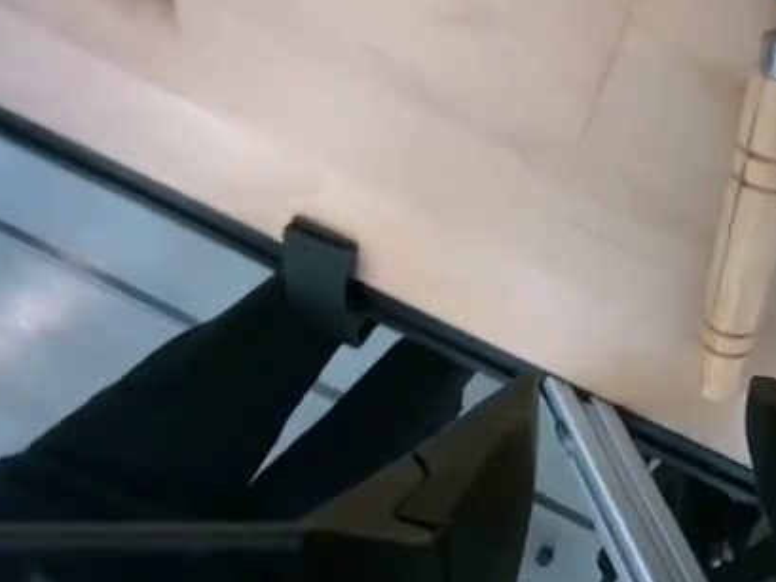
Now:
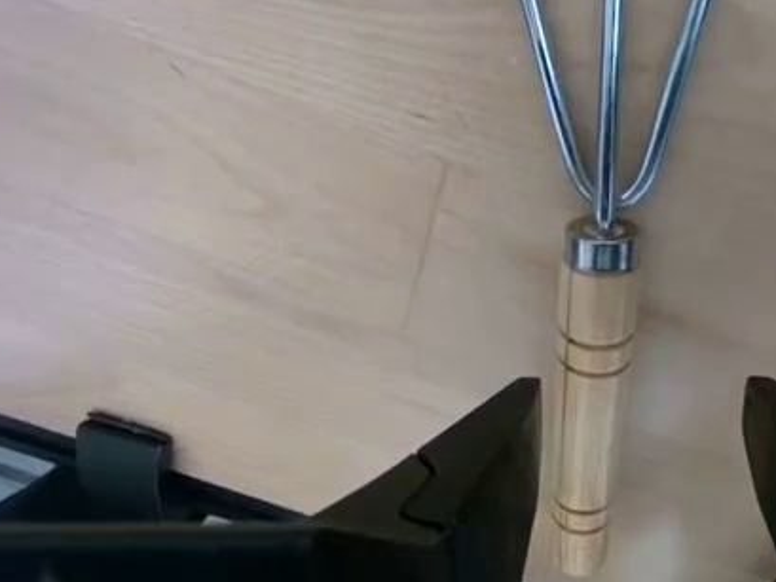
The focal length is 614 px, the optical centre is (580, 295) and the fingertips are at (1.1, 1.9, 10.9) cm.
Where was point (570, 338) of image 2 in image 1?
[751, 151]
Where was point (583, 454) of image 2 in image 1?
[743, 274]
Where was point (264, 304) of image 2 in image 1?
[452, 117]
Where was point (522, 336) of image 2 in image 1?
[695, 158]
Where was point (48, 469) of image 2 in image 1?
[263, 277]
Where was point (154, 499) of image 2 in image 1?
[340, 309]
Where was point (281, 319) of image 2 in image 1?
[467, 133]
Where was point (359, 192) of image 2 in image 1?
[558, 1]
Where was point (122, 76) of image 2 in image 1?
out of view
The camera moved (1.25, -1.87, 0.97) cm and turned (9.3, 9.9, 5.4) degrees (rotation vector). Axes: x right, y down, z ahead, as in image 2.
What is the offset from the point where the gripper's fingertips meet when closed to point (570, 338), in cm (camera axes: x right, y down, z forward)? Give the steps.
Same point in image 1: (751, 151)
Lens distortion: small
Corrected for the turn = (751, 151) rotated by (-9.3, -9.9, -5.4) degrees = (629, 246)
Disparity in y = 246 − 338 = -92 px
Pixels from centre = 246 − 295 = -49 px
Depth = (focal length × move down − pixels from centre × move ahead) / disparity = (614 × (-1.87) − (-49) × 0.97) / (-92) = (-1148.18 − (-47.53)) / (-92) = -1100.65 / (-92) = 12.0 cm
Right of the camera = (x − centre x) × depth / focal length = (570 − 580) × 12.0 / 614 = -0.2 cm
Down from the camera = (y − centre y) × depth / focal length = (338 − 295) × 12.0 / 614 = 0.8 cm
Offset = (right, down, depth) − fingertips = (-0.2, 0.8, 12.0) − (1.1, 1.9, 10.9) = (-1.3, -1.1, 1.1) cm
Between the fingers? maybe
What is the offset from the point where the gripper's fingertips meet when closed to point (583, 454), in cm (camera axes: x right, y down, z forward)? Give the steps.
Same point in image 1: (743, 274)
Lens distortion: small
Corrected for the turn = (743, 274) rotated by (-9.3, -9.9, -5.4) degrees = (636, 363)
Disparity in y = 363 − 454 = -91 px
Pixels from centre = 363 − 295 = 68 px
Depth = (focal length × move down − pixels from centre × move ahead) / disparity = (614 × (-1.87) − 68 × 0.97) / (-91) = (-1148.18 − 65.96) / (-91) = -1214.14 / (-91) = 13.3 cm
Right of the camera = (x − centre x) × depth / focal length = (583 − 580) × 13.3 / 614 = 0.1 cm
Down from the camera = (y − centre y) × depth / focal length = (454 − 295) × 13.3 / 614 = 3.4 cm
Offset = (right, down, depth) − fingertips = (0.1, 3.4, 13.3) − (1.1, 1.9, 10.9) = (-1.0, 1.5, 2.4) cm
Between the fingers? no
